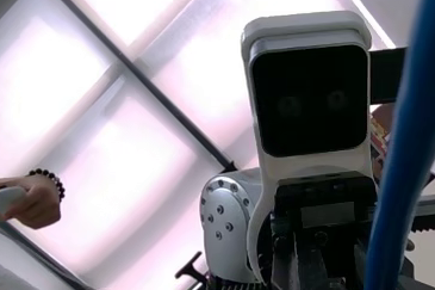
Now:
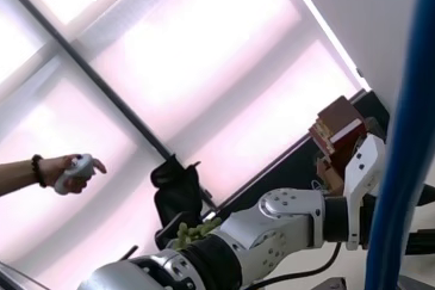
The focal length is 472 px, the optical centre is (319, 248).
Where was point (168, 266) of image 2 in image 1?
moved
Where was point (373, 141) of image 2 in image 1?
hidden
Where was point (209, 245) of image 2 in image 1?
moved
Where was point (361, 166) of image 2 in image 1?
hidden
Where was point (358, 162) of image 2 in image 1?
hidden
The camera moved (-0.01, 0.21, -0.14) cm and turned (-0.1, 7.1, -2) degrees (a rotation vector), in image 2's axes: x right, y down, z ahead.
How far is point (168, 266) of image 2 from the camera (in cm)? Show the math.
Match in image 1: it moved, so can't triangulate
Depth ~ 38.9 cm
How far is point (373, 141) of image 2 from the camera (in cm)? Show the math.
Match in image 1: hidden, so can't triangulate
Depth ~ 42.7 cm
